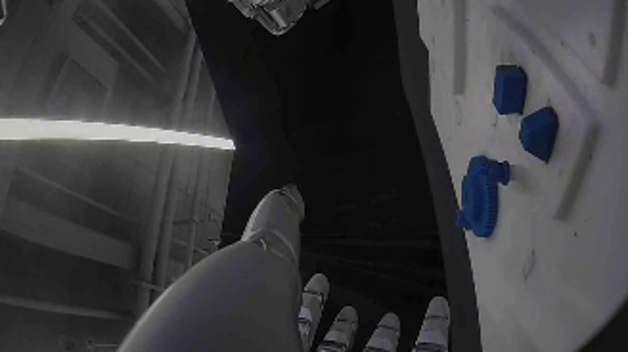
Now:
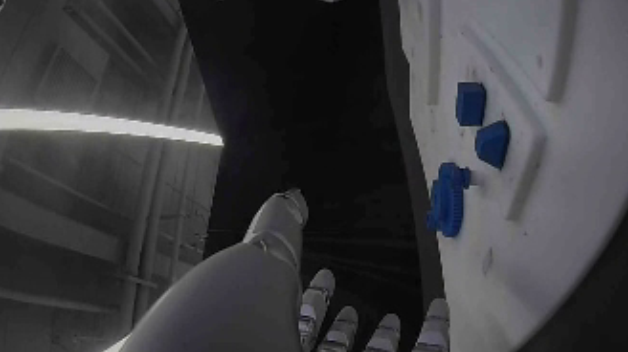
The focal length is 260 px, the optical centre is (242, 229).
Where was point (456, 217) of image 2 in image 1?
[490, 215]
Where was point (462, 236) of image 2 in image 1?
[497, 236]
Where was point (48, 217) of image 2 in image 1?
[61, 225]
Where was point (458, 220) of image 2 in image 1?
[493, 220]
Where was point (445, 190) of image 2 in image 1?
[477, 186]
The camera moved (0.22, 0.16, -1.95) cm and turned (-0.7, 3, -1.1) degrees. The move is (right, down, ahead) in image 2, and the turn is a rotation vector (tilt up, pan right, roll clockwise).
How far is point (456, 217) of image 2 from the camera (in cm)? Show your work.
Match in image 1: (490, 215)
Lens distortion: too large to triangulate
Depth ≈ 16.3 cm
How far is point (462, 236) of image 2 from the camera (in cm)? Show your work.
Match in image 1: (497, 236)
Lens distortion: too large to triangulate
Depth ≈ 16.2 cm
